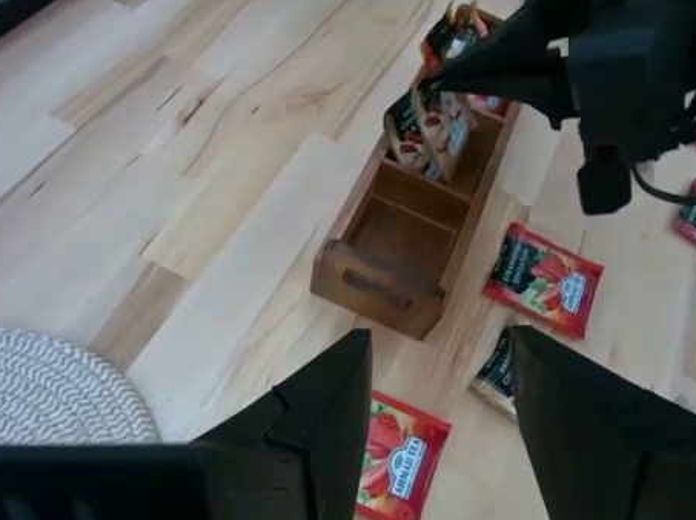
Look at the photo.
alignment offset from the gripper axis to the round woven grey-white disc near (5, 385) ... 0.21 metres to the left and 0.09 metres down.
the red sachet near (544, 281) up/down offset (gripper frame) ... 0.07 metres down.
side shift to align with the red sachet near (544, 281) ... 0.09 metres to the right.
